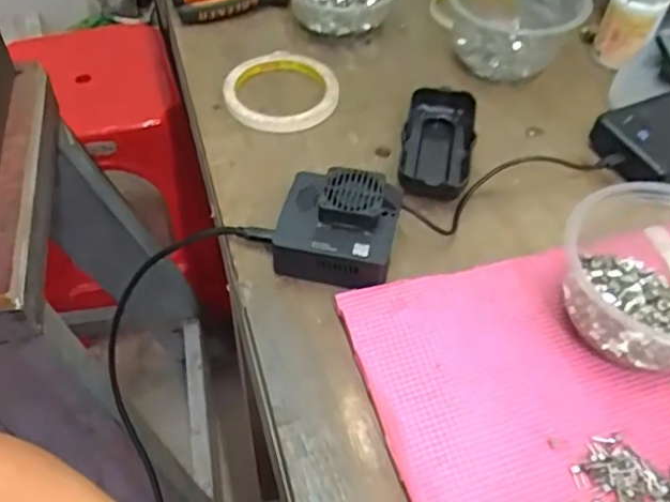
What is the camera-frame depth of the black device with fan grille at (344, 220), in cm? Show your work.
Opposite edges: (275, 227), (396, 227)
Actual size across the view ≈ 8.2 cm
Apparent size = 396 - 275 = 121 px
Focal length ≈ 640 px
Distance = focal length · actual size / apparent size = 640 · 8.2 / 121 = 43.4 cm
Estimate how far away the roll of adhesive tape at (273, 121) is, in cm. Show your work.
Opposite edges: (222, 92), (339, 92)
Actual size across the view ≈ 10.2 cm
Apparent size = 339 - 222 = 117 px
Distance = focal length · actual size / apparent size = 640 · 10.2 / 117 = 55.8 cm
